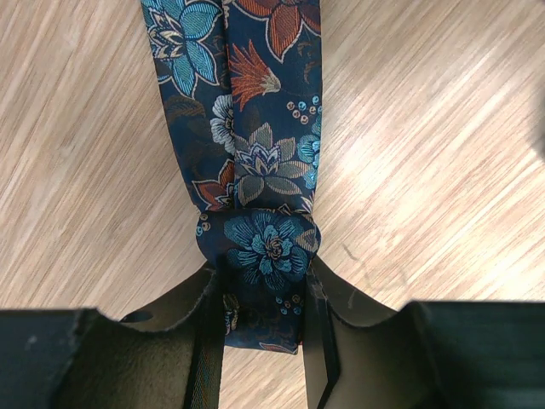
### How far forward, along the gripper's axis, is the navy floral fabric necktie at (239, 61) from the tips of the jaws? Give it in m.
0.023 m.

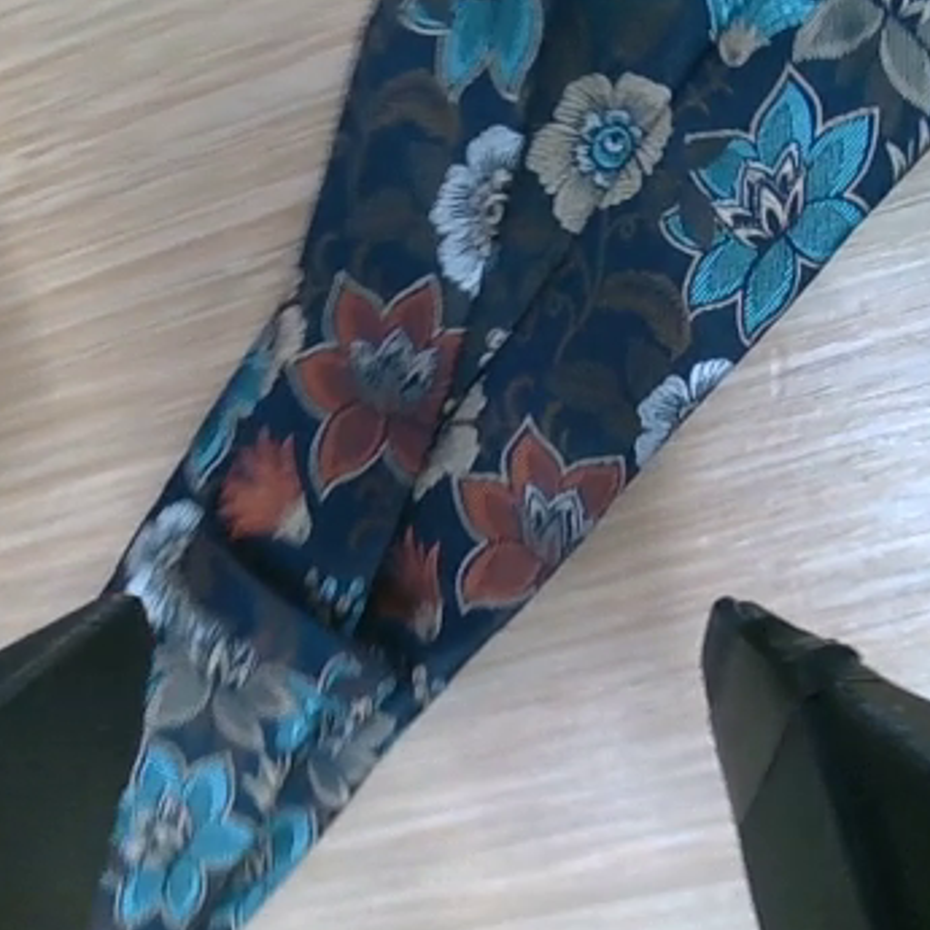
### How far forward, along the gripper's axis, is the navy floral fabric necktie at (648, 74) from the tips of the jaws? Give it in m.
0.080 m.

